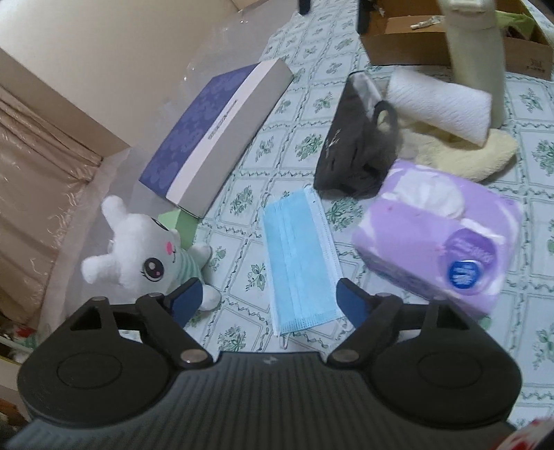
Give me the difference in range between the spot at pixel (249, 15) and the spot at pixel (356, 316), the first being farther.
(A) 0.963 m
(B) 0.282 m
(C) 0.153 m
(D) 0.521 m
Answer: A
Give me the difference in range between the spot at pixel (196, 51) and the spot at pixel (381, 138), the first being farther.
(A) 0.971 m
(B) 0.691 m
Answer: A
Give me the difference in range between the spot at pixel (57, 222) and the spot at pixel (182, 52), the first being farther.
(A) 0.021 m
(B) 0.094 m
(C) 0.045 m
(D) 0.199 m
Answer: D
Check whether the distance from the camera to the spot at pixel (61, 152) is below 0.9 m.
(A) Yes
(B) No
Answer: B
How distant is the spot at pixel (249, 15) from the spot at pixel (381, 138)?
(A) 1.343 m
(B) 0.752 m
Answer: A
